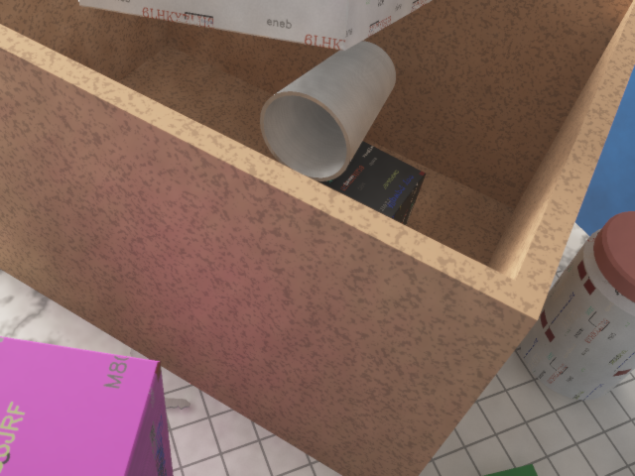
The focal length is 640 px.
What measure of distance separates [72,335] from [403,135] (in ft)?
1.056

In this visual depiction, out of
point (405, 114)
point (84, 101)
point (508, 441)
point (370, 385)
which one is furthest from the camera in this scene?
point (405, 114)

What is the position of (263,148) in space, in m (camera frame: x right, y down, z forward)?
(-0.048, -0.080, 0.572)

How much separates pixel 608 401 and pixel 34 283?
1.367 feet

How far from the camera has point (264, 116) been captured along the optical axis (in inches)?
17.43

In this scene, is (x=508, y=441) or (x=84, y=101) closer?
(x=84, y=101)

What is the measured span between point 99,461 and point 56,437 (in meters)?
0.016

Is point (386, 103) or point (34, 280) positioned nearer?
point (34, 280)

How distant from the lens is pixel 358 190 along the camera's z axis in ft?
1.517

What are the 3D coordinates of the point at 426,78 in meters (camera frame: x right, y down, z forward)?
(0.089, -0.130, 0.524)

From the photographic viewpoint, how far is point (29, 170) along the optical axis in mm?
338

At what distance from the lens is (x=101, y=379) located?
0.213 metres

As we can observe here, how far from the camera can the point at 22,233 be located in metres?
0.399

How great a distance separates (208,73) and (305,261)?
0.408 metres

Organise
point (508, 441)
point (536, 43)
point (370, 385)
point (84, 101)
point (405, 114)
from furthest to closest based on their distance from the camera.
point (405, 114) → point (536, 43) → point (508, 441) → point (370, 385) → point (84, 101)

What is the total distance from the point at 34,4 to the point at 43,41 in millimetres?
31

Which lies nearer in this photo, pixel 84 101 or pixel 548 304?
pixel 84 101

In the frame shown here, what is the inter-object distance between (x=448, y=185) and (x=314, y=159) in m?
0.160

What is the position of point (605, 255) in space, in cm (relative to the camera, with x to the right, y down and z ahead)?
(17.0, 1.0, 37.7)

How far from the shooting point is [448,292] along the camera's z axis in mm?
237

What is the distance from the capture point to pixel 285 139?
468 mm

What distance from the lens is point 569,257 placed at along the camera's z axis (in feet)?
1.790

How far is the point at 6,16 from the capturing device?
17.72 inches
